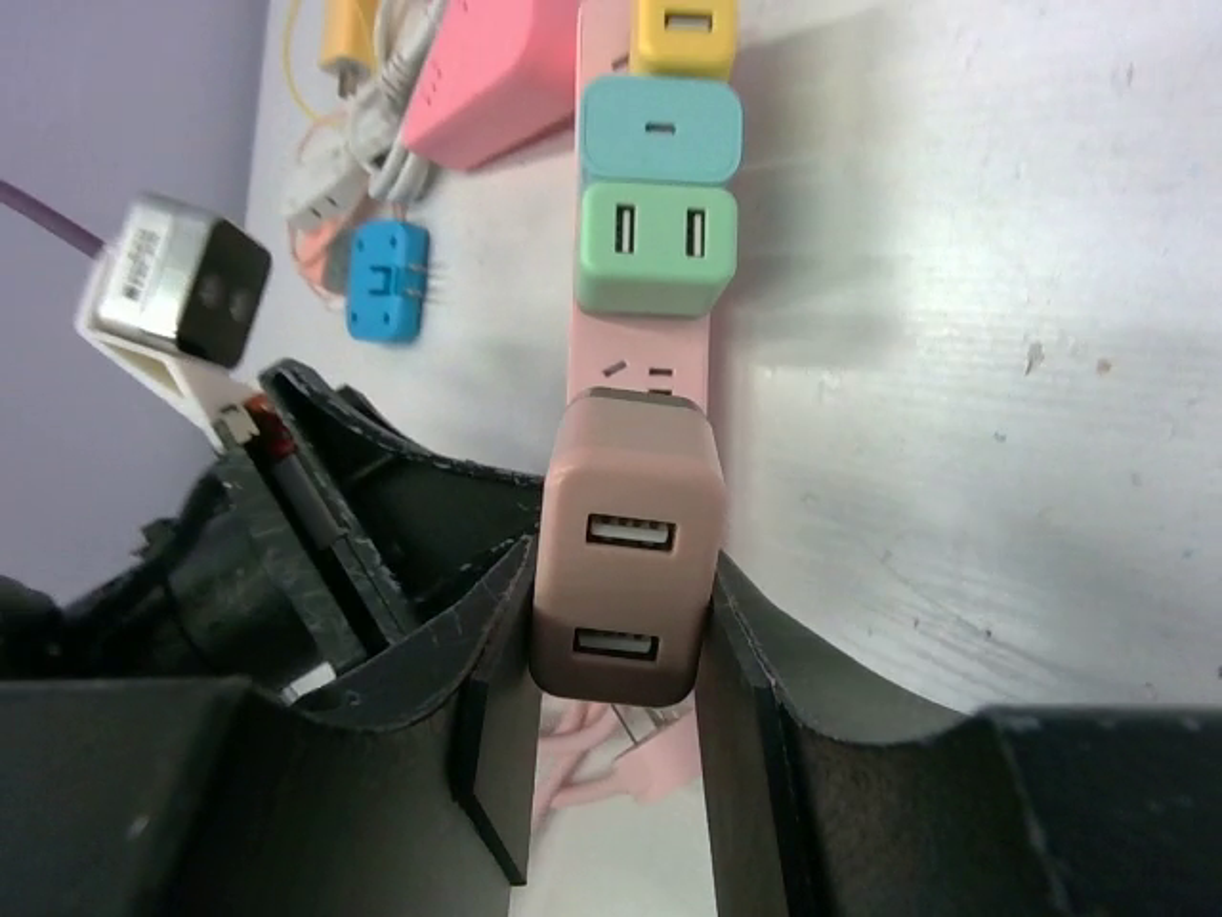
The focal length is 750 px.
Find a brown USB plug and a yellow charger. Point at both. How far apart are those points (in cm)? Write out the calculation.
Brown USB plug: pixel (634, 488), depth ≈ 11.2 cm
Yellow charger: pixel (680, 37), depth ≈ 19.4 cm
Difference across the image ≈ 11.6 cm
Depth difference = 19.4 - 11.2 = 8.2 cm
Distance = √(difference across the image² + depth difference²) = √(11.6² + 8.2²) = 14.2 cm
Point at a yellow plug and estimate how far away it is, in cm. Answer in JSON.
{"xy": [346, 58], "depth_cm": 43.7}
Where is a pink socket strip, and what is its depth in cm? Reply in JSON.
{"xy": [638, 354], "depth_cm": 22.8}
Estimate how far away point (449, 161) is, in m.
0.340
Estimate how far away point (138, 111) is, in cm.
59.0
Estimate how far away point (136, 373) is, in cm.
20.9
